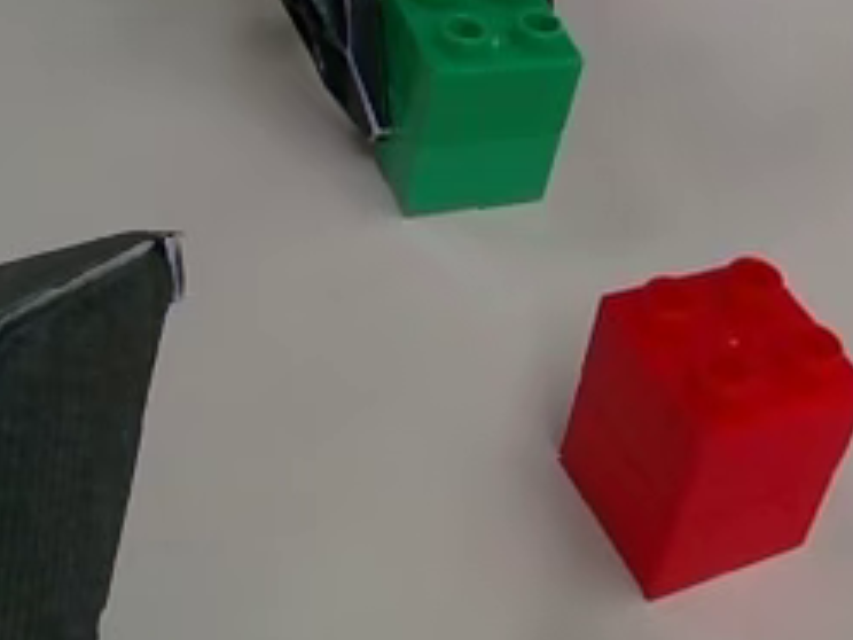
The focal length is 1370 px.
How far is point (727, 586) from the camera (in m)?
0.213
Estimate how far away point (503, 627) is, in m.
0.199
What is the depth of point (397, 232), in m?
0.263
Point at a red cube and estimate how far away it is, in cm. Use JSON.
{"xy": [710, 421], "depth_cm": 18.9}
